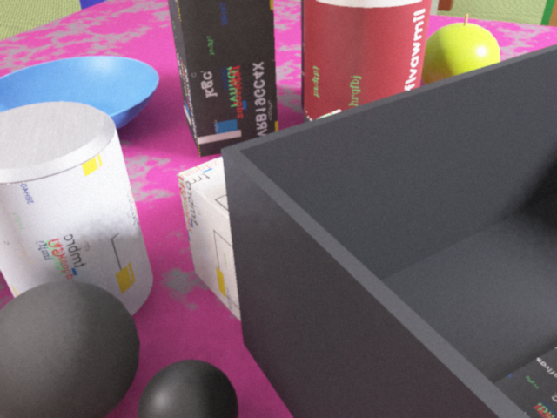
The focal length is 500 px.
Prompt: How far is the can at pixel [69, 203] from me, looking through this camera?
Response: Around 22.5 cm.

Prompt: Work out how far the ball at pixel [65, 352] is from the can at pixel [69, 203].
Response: approx 6.5 cm

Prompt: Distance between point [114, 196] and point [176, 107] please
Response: Close to 28.1 cm.

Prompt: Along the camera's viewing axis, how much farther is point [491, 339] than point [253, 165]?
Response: Point [491, 339] is farther by 7.6 cm.

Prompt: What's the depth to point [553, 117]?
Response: Close to 30.9 cm.

